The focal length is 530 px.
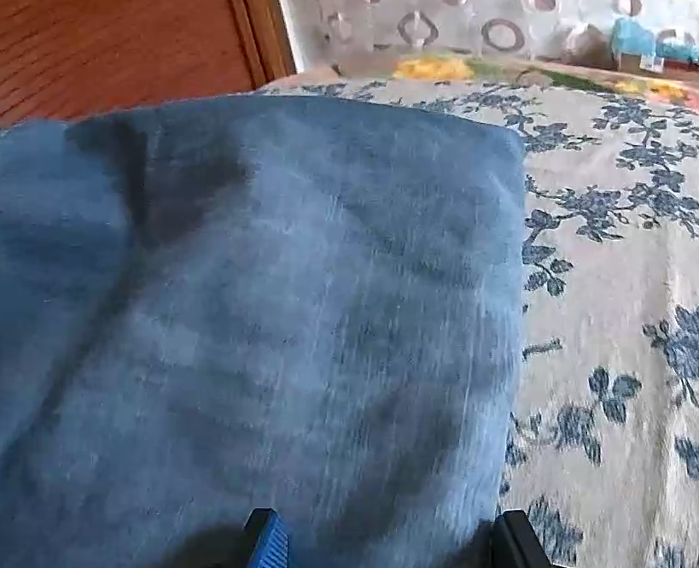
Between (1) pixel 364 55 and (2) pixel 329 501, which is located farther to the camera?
(1) pixel 364 55

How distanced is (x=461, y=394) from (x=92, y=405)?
11.6 centimetres

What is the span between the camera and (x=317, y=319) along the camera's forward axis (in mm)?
165

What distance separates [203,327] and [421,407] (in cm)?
7.4

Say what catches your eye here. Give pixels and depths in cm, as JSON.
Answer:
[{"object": "jeans", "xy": [240, 323], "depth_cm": 16.6}]

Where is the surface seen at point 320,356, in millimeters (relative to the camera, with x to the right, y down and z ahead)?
(-8, 21, 156)

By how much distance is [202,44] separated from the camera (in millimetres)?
1007

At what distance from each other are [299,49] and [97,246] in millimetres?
2221

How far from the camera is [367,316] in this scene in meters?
0.16

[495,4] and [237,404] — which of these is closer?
[237,404]

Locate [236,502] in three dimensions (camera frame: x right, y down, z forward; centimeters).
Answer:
(-3.0, 5.5, 12.9)

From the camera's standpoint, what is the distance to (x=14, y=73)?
2.111ft

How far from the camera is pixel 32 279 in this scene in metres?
0.20

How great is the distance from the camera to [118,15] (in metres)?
0.80

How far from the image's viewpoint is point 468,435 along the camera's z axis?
12.9 centimetres

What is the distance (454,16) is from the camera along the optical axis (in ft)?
6.01

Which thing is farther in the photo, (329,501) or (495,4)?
(495,4)

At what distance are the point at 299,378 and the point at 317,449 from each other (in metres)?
0.02
